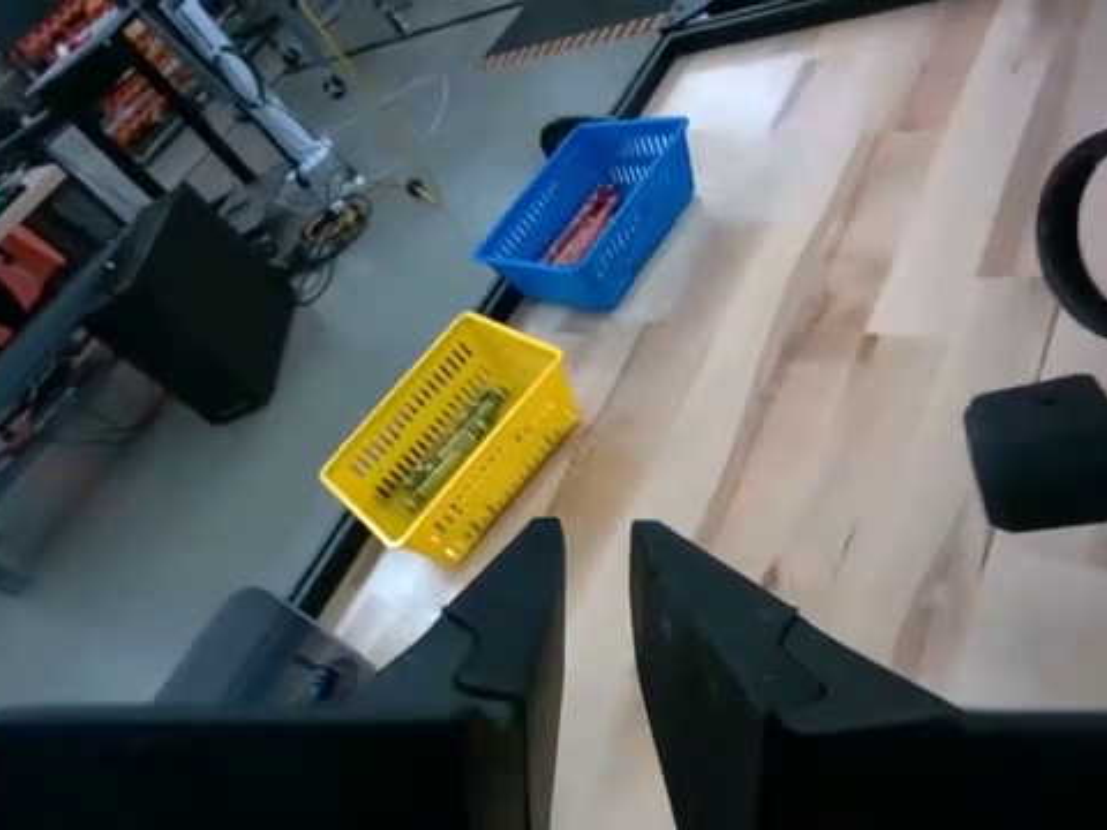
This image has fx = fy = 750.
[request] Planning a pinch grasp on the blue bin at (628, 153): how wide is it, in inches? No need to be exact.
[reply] Best guess: 6 in.
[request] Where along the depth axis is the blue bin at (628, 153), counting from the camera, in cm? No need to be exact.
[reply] Looks like 58 cm.
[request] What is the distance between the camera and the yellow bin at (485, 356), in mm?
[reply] Somewhere near 529 mm.
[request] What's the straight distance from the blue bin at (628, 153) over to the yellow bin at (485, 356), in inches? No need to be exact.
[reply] It's about 8 in.
